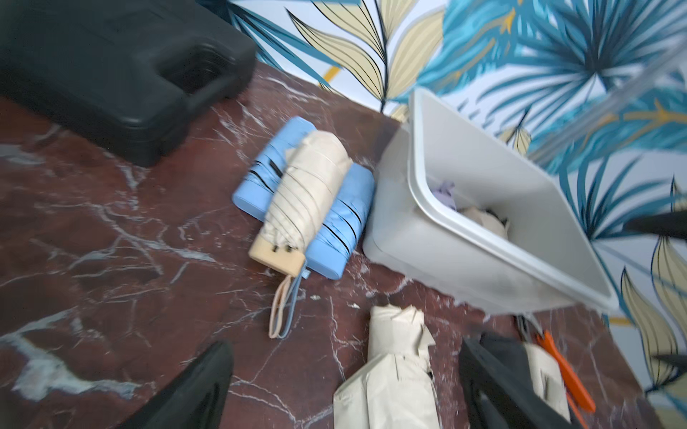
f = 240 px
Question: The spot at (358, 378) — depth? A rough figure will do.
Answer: About 0.23 metres

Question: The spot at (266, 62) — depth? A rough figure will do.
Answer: About 0.48 metres

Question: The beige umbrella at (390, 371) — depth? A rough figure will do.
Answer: About 0.23 metres

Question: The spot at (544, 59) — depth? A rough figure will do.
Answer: About 0.54 metres

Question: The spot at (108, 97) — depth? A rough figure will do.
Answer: About 0.21 metres

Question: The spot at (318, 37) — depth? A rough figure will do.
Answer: About 0.46 metres

